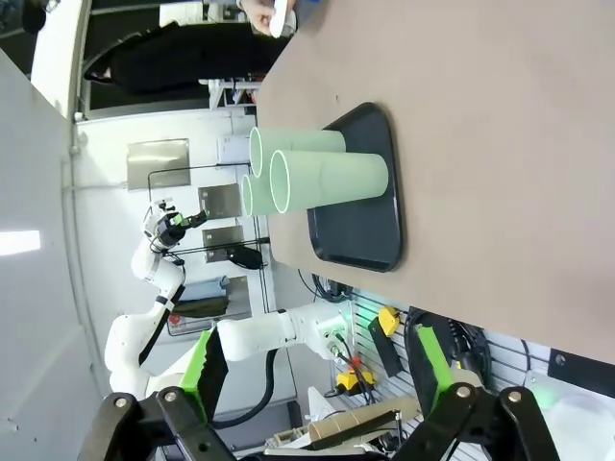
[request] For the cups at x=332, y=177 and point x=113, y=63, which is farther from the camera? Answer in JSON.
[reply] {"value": "point x=113, y=63"}
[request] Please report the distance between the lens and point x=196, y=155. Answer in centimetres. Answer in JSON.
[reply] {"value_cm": 406.5}
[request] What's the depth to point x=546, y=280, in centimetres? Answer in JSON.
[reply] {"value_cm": 27.4}
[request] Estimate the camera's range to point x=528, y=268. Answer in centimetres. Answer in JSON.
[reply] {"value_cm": 29.3}
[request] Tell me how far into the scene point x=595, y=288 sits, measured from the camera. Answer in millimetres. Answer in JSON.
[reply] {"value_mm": 223}
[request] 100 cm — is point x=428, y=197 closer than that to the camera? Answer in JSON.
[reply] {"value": true}
